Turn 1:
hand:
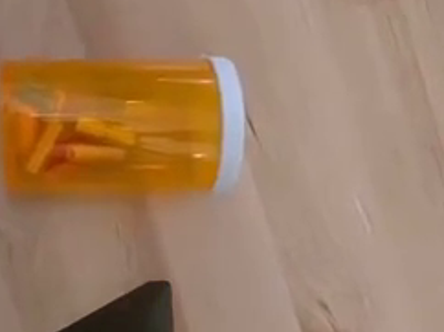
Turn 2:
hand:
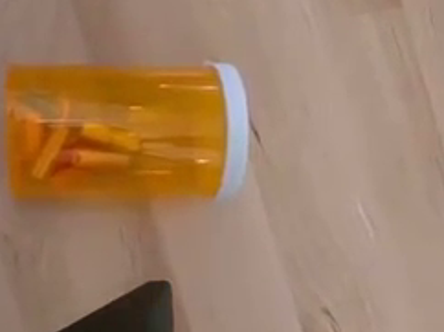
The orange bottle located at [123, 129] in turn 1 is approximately 4 centimeters in width.
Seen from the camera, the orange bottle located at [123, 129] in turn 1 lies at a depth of 18 centimeters.
